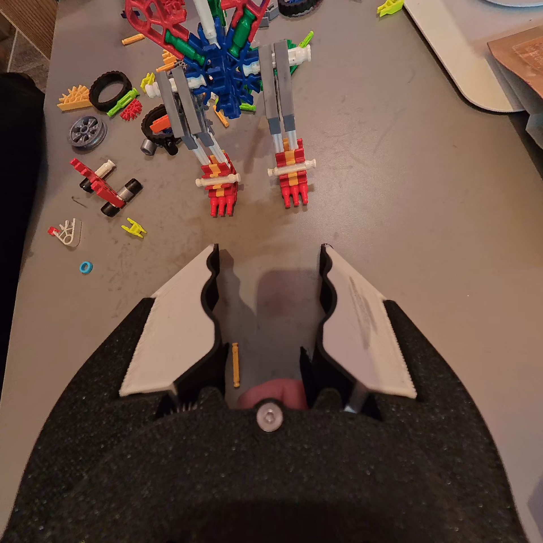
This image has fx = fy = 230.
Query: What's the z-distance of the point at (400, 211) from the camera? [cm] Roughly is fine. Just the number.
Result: 15
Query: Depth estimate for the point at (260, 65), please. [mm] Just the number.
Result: 109
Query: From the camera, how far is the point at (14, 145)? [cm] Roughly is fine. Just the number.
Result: 21
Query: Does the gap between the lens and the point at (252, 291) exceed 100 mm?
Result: yes
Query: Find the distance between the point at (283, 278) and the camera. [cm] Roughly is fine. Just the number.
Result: 15
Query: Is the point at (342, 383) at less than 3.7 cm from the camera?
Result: no
